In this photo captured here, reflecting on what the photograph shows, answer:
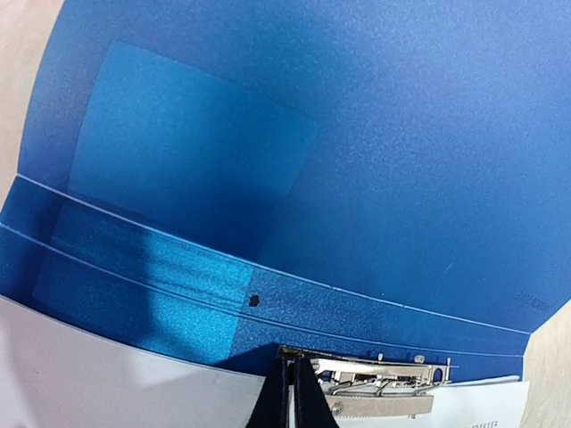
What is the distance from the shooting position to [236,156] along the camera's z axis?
0.274ft

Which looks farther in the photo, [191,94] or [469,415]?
[469,415]

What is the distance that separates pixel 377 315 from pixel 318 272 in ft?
0.12

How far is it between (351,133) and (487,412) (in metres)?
0.19

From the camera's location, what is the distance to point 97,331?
0.262 ft

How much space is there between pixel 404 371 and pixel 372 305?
36 millimetres

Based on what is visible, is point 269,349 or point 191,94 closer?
point 191,94

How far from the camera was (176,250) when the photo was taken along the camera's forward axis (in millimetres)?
96

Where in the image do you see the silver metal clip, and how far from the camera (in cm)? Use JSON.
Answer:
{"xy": [379, 392], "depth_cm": 11.1}

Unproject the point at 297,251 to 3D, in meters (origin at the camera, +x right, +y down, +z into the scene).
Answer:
(0.004, 0.013, 0.106)

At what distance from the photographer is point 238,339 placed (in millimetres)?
97

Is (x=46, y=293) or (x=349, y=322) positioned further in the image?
(x=349, y=322)

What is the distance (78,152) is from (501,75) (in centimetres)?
13.2

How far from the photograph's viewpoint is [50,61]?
0.06 m

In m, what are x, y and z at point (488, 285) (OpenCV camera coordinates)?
(0.101, 0.036, 0.127)

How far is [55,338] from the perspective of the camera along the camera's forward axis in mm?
73

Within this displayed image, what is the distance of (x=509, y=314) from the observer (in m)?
0.15

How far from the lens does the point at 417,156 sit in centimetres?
8.6
